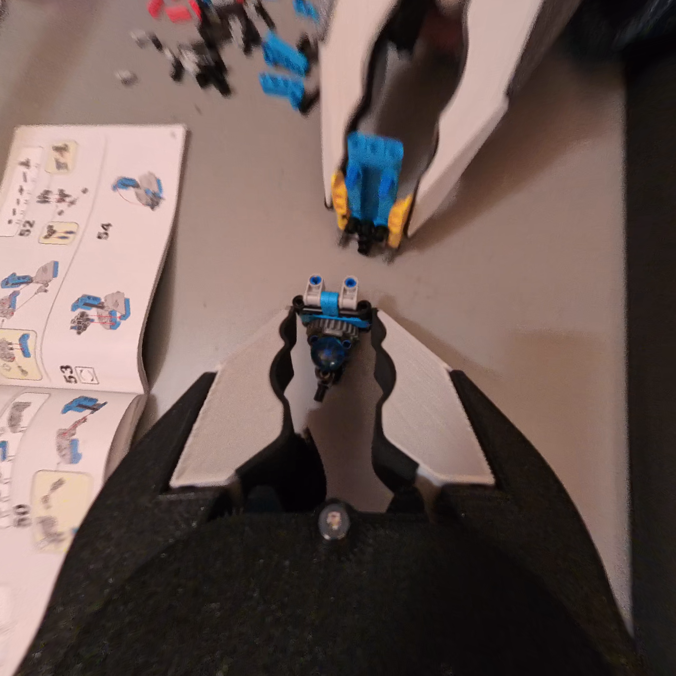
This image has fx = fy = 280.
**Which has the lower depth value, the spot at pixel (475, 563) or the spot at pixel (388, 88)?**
the spot at pixel (475, 563)

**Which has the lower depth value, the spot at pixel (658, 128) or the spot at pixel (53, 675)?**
the spot at pixel (53, 675)

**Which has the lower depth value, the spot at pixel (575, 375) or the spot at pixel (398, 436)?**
the spot at pixel (398, 436)

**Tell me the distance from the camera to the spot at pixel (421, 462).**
~6.6 cm

